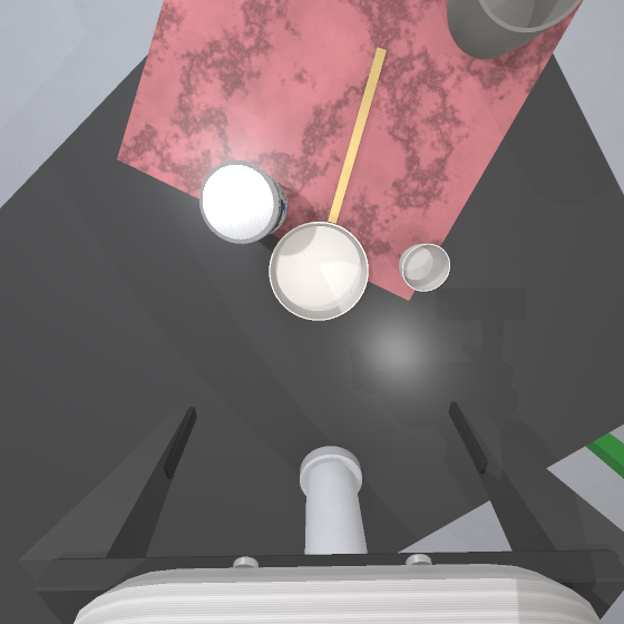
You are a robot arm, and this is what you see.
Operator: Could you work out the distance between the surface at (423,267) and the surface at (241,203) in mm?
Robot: 238 millimeters
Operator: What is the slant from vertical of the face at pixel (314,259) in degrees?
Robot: 90°
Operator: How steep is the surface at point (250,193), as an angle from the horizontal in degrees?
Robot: 0°
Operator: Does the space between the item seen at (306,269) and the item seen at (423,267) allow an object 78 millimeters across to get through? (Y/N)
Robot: N
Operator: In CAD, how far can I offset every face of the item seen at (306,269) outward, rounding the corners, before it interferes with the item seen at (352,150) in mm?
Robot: 5 millimeters
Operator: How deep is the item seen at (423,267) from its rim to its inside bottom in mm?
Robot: 35 millimeters
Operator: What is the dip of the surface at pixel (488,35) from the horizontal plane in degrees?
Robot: 85°
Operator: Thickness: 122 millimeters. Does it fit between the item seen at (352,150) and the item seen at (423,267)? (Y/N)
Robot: N
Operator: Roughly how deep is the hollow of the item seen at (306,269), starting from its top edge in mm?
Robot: 22 millimeters
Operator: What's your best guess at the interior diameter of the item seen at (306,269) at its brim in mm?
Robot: 112 millimeters
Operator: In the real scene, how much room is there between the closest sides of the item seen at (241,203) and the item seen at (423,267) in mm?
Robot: 139 millimeters
